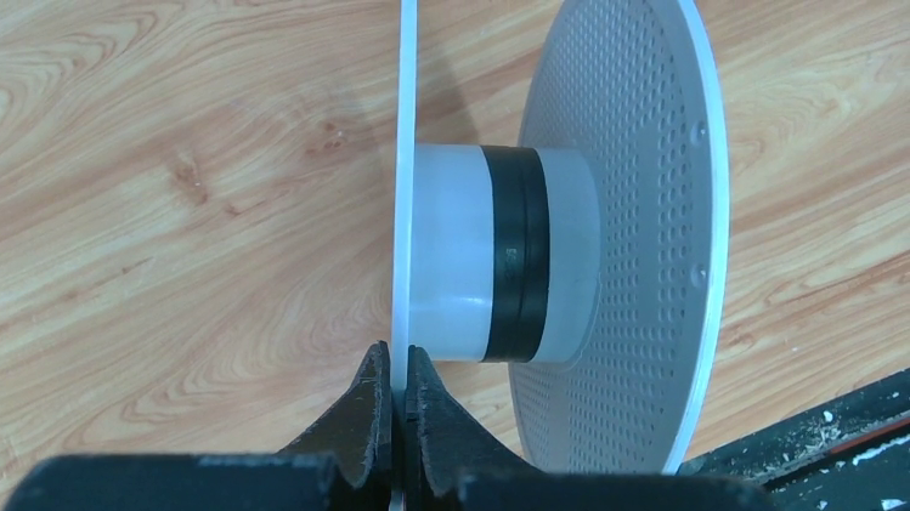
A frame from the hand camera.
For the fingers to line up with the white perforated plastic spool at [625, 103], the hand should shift 6.4 cm to the right.
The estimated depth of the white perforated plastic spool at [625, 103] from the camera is 14.8 cm.
